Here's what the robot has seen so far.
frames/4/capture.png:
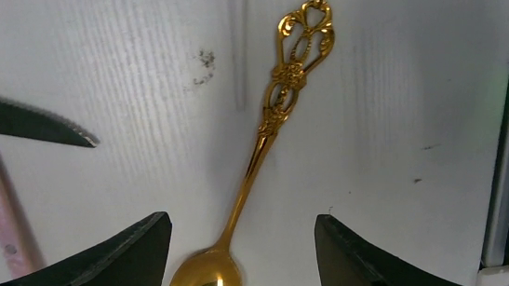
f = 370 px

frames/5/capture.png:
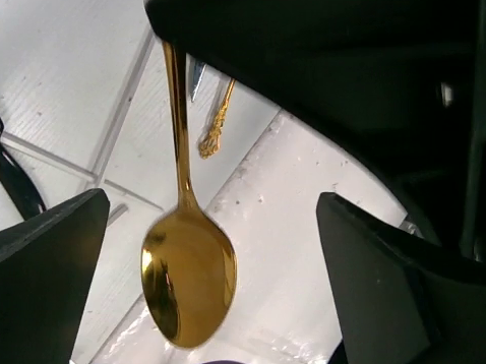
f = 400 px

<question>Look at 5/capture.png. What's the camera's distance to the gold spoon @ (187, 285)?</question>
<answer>6.4 inches.</answer>
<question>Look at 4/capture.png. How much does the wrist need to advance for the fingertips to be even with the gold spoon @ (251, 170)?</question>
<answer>1.6 inches.</answer>
